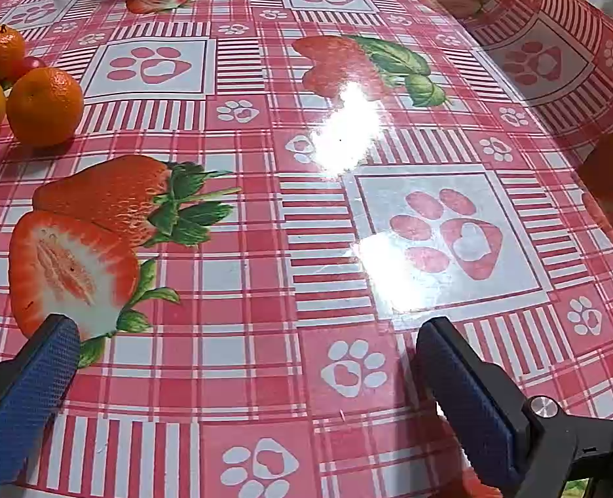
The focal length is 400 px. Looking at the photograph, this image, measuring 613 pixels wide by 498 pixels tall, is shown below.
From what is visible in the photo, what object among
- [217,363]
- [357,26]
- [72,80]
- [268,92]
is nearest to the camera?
[217,363]

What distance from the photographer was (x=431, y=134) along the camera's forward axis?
18.5cm

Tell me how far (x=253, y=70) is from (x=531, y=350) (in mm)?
187

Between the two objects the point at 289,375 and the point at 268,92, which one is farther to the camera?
the point at 268,92

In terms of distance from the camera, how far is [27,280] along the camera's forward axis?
0.114m

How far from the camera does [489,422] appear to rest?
0.245ft

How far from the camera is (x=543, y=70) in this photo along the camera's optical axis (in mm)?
220

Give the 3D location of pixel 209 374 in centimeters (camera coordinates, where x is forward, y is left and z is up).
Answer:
(10.8, 2.6, -3.6)

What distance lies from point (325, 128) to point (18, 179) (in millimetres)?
139

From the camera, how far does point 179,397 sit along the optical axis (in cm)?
10.3

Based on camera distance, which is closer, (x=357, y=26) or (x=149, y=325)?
(x=149, y=325)

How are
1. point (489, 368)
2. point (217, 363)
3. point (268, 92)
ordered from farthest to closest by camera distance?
point (268, 92) > point (217, 363) > point (489, 368)

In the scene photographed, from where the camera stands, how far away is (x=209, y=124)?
0.172 metres

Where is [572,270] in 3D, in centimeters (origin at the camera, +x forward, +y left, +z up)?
(14.4, -11.3, -1.2)

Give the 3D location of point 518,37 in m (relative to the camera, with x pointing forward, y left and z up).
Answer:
(0.240, -0.164, 0.148)

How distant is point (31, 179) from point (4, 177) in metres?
0.015

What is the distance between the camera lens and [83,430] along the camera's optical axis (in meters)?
0.091

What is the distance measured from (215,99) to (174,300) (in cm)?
10.9

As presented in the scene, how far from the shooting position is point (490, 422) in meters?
0.074

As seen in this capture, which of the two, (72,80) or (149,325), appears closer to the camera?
(149,325)

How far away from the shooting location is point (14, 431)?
0.063 m

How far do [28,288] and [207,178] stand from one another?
7.9cm
